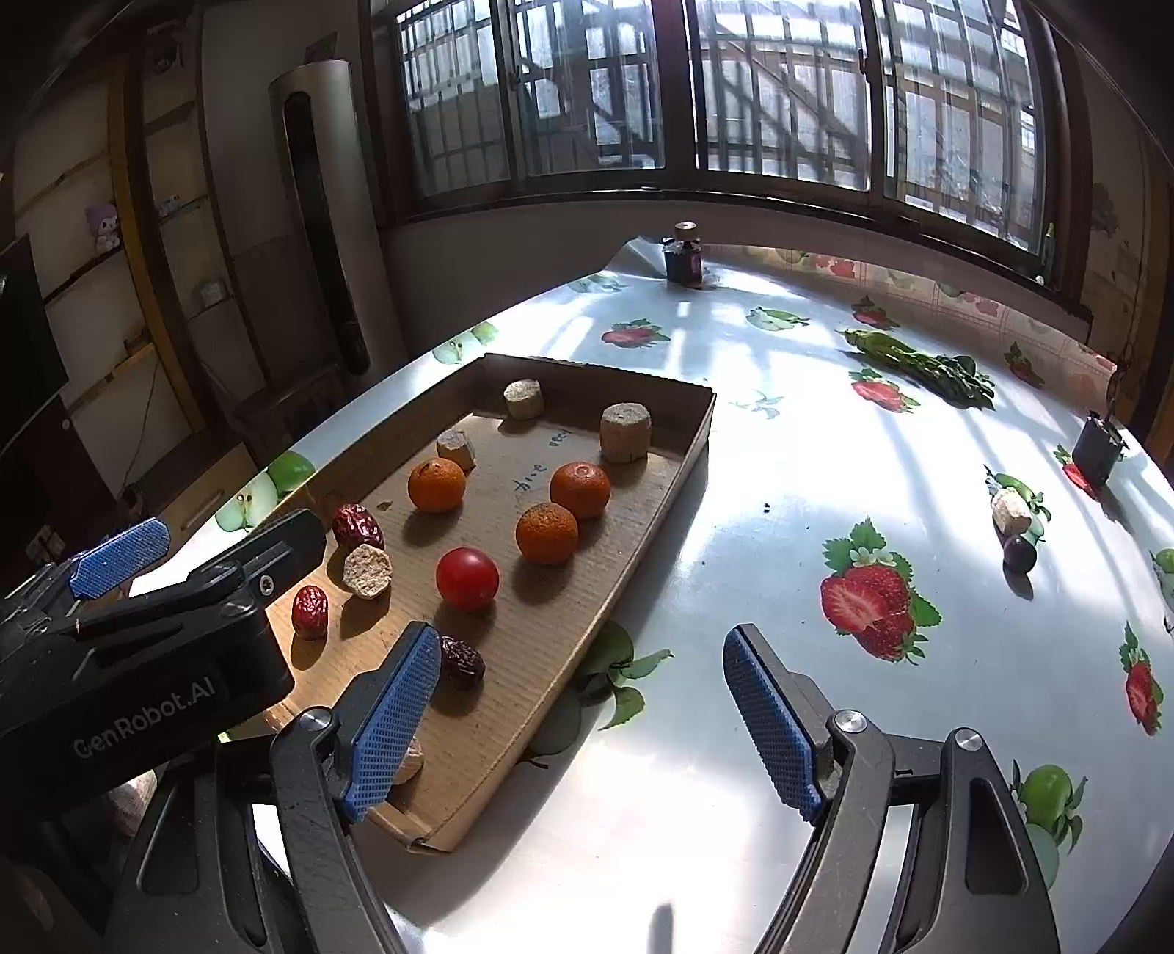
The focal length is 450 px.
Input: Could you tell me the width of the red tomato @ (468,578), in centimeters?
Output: Just about 3.0 centimeters.
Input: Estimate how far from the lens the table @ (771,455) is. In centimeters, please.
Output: Roughly 28.7 centimeters.
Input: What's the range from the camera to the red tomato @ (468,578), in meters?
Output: Close to 0.197 meters.
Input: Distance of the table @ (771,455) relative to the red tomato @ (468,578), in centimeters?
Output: About 21.3 centimeters.
